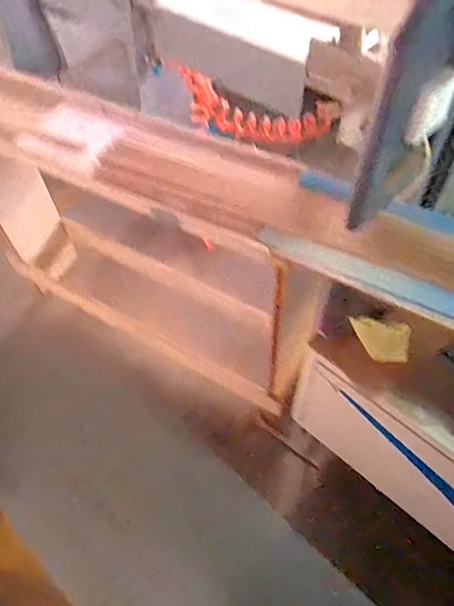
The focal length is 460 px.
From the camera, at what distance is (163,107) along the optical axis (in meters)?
1.94

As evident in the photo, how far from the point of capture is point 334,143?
140.7 centimetres

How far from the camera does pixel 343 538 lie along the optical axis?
4.429ft

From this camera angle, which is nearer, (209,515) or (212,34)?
(209,515)

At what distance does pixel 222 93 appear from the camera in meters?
1.70

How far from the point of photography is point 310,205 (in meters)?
1.03

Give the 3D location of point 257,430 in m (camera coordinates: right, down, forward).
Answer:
(0.098, 0.421, 1.470)

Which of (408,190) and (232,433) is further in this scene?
(232,433)

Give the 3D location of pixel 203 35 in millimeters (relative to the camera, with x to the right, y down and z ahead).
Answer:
(-83, -863, 1622)

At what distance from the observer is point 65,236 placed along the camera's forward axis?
180.2cm

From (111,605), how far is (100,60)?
6.342ft

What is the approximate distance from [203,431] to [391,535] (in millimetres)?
649

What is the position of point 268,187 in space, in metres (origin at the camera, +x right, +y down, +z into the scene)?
(0.089, -0.247, 1.052)

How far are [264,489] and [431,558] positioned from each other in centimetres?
51.2

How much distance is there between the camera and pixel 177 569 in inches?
48.81

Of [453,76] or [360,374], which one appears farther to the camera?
[360,374]

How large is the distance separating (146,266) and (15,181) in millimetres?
517

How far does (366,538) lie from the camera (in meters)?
1.33

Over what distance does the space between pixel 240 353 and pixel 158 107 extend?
103.5 centimetres

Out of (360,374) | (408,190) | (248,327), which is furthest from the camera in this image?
(248,327)

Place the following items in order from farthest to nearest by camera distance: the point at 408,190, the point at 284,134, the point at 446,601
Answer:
the point at 284,134 > the point at 446,601 > the point at 408,190

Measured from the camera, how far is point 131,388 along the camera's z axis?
5.229ft

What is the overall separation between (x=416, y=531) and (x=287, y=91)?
1.33 m
